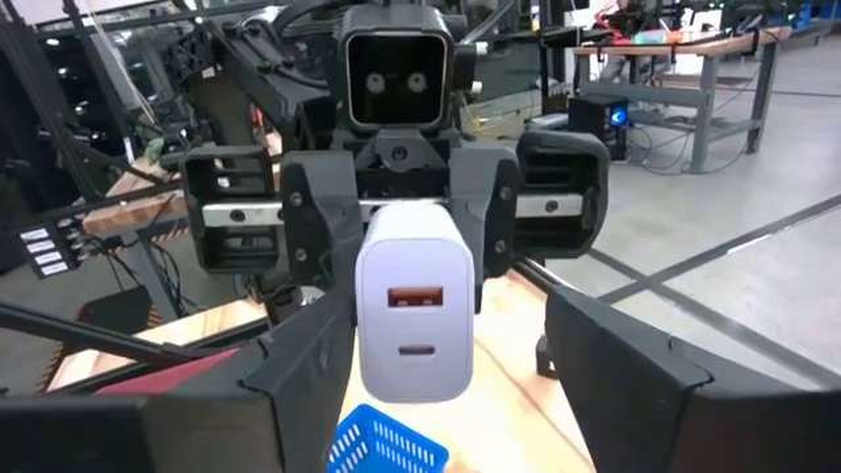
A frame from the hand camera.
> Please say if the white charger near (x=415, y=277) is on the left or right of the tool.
Hmm, left.
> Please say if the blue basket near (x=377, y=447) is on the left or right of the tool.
Hmm, left.
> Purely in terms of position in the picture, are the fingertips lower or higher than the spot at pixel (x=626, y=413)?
The fingertips are higher in the picture.
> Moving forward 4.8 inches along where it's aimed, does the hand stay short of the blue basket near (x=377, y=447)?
yes
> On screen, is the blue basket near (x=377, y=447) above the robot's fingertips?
No.
